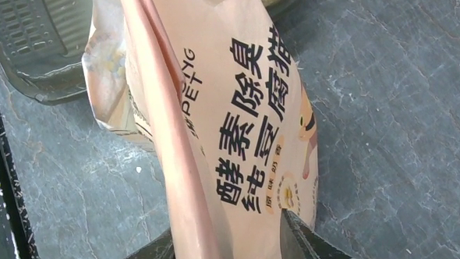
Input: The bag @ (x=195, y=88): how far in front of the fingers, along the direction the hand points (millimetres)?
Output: 32
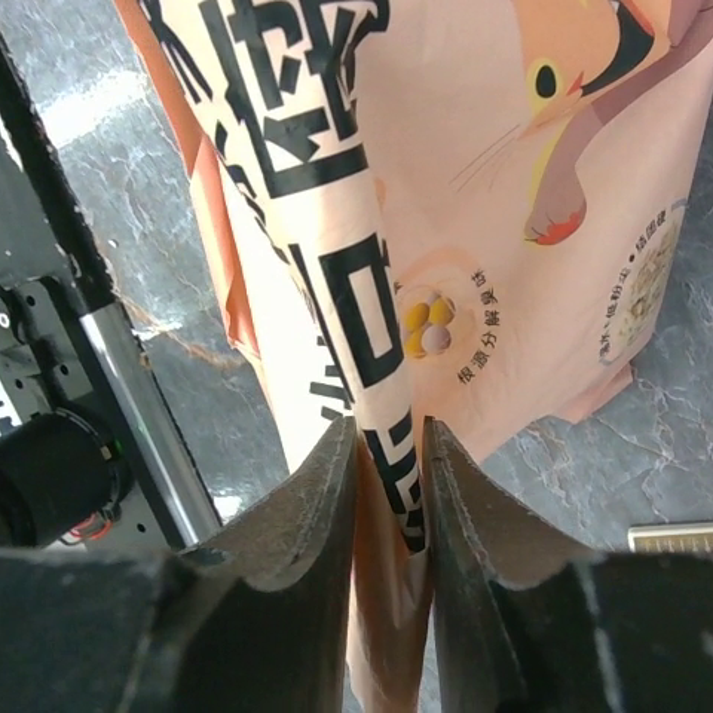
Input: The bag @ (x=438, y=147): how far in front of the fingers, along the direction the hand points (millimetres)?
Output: 30
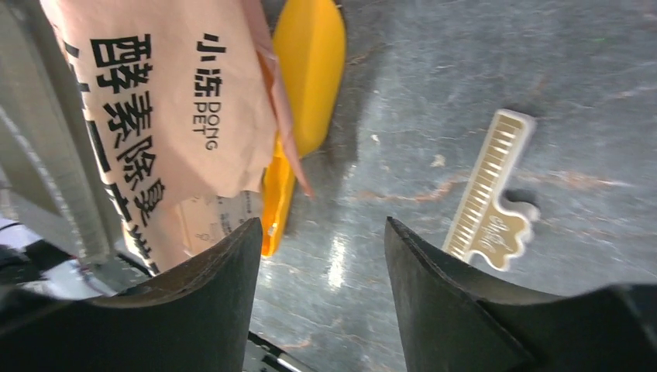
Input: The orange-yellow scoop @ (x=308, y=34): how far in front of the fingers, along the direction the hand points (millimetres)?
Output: 131
